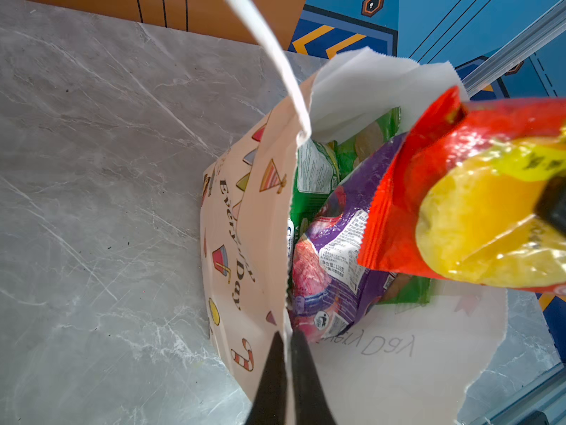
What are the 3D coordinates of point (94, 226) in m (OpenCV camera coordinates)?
(-0.233, 0.016, 0.304)

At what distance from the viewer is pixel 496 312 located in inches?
5.14

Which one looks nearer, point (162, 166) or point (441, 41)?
point (162, 166)

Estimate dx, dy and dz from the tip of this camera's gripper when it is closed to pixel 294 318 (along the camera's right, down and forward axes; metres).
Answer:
(0.005, 0.014, 0.058)

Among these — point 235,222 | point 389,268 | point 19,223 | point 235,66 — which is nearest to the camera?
point 389,268

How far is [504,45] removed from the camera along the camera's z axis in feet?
1.98

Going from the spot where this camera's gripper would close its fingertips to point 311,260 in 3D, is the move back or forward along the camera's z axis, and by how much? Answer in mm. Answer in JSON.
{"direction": "forward", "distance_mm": 68}

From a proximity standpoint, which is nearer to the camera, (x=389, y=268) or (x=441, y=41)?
(x=389, y=268)

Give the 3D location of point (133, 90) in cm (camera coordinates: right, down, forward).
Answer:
(-22.5, -17.3, 36.5)

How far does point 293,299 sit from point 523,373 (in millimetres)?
630

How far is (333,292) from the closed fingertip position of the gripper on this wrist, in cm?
7.7

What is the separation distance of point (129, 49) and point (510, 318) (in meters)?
0.88

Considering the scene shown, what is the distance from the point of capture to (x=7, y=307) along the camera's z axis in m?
0.26

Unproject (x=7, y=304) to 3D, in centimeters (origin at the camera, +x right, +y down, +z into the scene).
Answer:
(-28.9, 9.1, 26.2)

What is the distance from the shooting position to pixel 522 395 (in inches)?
18.13

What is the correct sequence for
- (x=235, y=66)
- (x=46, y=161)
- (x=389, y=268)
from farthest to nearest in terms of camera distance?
(x=235, y=66) > (x=46, y=161) > (x=389, y=268)

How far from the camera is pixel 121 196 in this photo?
323 mm

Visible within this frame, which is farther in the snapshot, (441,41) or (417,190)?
(441,41)

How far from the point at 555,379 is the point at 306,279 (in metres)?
0.73

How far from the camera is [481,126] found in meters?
0.08

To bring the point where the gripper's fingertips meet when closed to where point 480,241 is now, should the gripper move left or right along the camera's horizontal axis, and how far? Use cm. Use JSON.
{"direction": "right", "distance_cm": 7.4}

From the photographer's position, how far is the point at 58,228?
0.959 feet

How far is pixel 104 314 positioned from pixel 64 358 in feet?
0.16

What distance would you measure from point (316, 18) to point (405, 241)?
0.51 metres

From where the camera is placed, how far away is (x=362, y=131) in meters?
0.25

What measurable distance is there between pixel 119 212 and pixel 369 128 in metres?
0.32

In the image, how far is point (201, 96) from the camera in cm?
40.1
